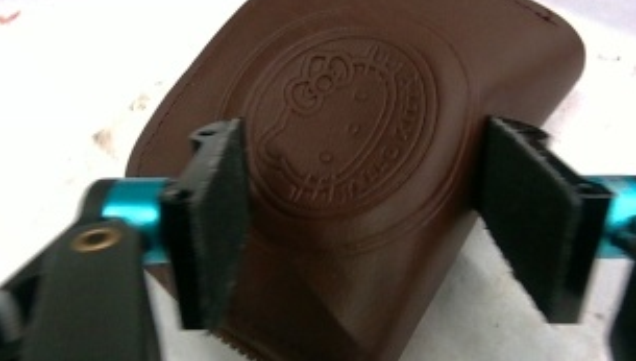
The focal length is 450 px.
The camera sees the point at (x=451, y=228) at a depth of 8cm.
Looking at the point at (x=149, y=44) and the point at (x=459, y=15), the one further back is the point at (x=149, y=44).
The pouch seen at (x=368, y=21) lies at roughly 10cm from the camera.
The distance from the camera to the embossed round stamp seen at (x=347, y=124) comes out to 9cm.
Going straight from the point at (x=336, y=211) to the pouch seen at (x=368, y=21) covers 4cm.
The actual distance between the point at (x=405, y=90) and the point at (x=149, y=44) is close to 12cm.
